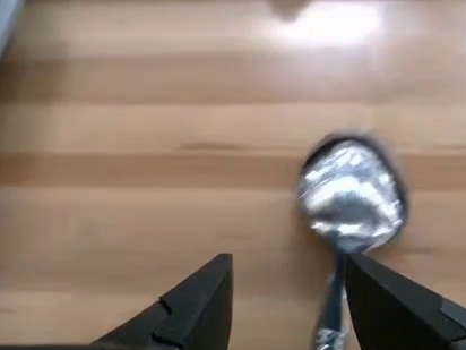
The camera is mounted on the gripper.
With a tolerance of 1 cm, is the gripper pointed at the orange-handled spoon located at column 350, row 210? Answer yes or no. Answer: No
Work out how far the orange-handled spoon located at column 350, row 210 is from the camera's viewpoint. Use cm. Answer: 13.5
